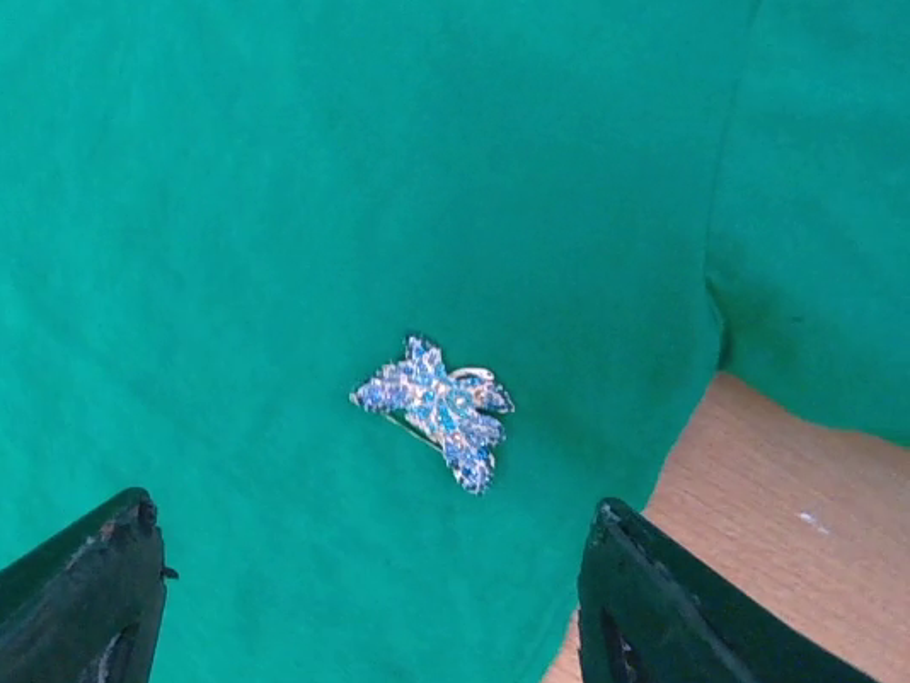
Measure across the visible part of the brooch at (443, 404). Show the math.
Physical size ~ 3.3 cm
Edge pixels: (390, 363), (495, 444)
Apparent size = sqrt((495 - 390)**2 + (444 - 363)**2) = 133 px
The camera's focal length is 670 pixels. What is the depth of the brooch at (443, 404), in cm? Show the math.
Depth = focal length * physical size / apparent size = 670 * 3.3 / 133 = 16.6 cm
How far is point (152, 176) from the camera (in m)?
0.181
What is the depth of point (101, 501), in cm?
17.2
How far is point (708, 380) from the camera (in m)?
0.166
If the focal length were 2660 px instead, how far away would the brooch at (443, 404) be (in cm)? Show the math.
Depth = focal length * physical size / apparent size = 2660 * 3.3 / 133 = 66.0 cm
